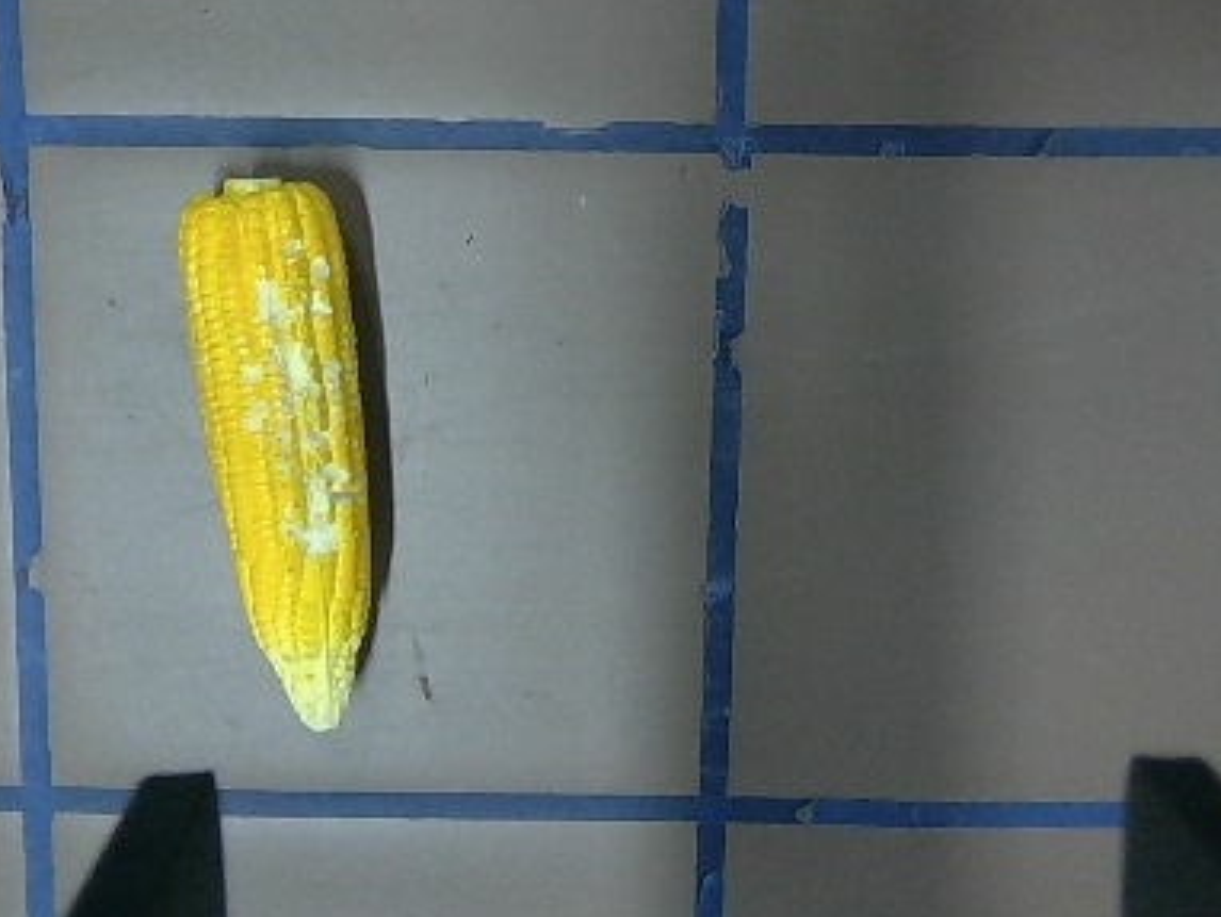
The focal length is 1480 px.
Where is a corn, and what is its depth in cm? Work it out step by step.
Pixel: (263, 257)
Opposite edges: (249, 179), (330, 726)
Apparent size = √((330 - 249)² + (726 - 179)²) = 553 px
True size ≈ 18.9 cm
Depth = focal length · true size / apparent size = 1480 · 18.9 / 553 = 50.6 cm
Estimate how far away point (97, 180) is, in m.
0.494
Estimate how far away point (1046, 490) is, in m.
0.507
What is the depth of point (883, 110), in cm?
48.7
